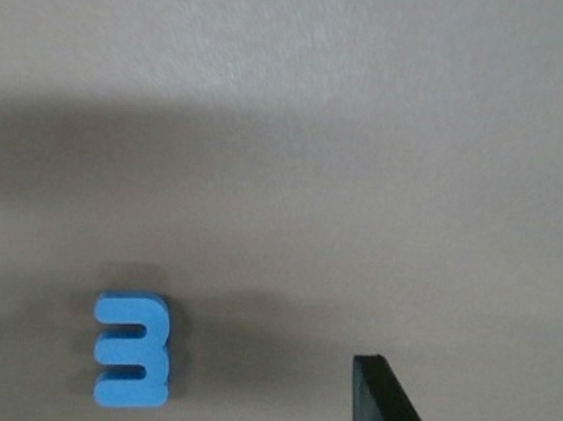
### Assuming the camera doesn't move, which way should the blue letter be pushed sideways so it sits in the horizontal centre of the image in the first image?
right

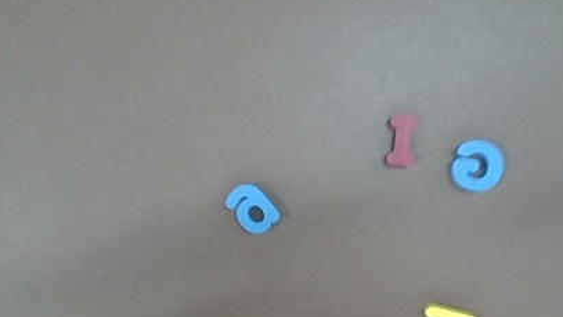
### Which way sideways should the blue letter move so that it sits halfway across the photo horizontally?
left

